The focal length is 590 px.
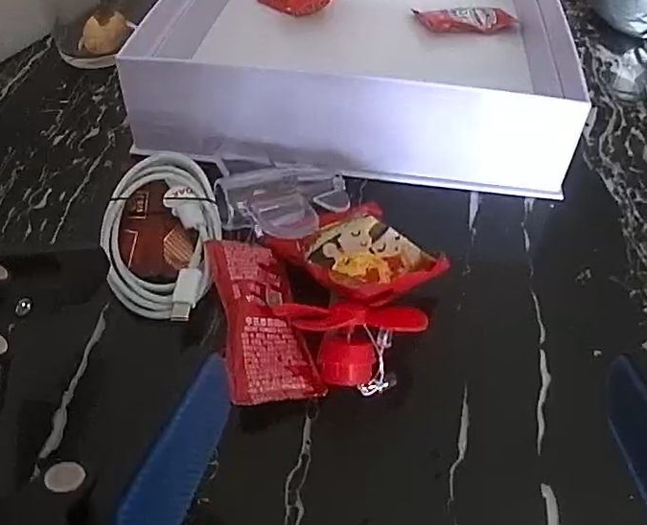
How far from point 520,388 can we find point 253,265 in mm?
116

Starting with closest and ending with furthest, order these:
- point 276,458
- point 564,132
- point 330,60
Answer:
point 276,458 < point 564,132 < point 330,60

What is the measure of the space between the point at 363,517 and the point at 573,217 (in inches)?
6.90

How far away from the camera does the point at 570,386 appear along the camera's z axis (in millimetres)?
216

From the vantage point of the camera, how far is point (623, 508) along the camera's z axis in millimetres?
182

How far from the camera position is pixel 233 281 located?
22.7cm

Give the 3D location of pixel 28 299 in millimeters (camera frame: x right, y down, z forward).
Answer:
(-73, 11, 133)

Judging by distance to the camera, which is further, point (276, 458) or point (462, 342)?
point (462, 342)

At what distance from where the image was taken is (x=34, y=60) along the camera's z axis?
0.359m

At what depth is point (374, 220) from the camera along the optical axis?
227mm

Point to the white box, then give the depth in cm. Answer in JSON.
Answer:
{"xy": [354, 99], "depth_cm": 25.2}

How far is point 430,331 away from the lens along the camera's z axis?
0.234 meters

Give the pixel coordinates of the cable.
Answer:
(152, 247)

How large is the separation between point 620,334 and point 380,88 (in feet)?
0.490

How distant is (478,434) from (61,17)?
32.6cm

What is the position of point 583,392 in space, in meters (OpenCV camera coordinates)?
(0.101, 0.054, 0.214)

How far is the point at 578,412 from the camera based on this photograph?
208 mm

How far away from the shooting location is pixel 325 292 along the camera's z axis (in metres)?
0.248

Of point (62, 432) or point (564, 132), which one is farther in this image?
point (564, 132)
